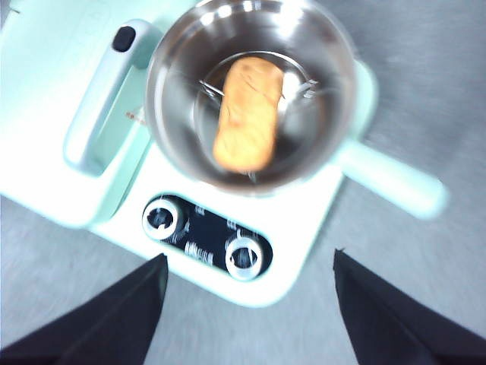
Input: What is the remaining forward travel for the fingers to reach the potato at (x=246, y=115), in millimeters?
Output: 147 mm
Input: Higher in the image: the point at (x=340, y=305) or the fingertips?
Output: the fingertips
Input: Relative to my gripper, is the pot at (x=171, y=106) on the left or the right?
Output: left
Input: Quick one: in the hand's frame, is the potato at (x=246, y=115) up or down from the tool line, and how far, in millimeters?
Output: 27 mm up
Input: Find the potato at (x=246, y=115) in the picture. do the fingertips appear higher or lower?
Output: lower
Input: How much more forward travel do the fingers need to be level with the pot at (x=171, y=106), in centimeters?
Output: 16.4 cm
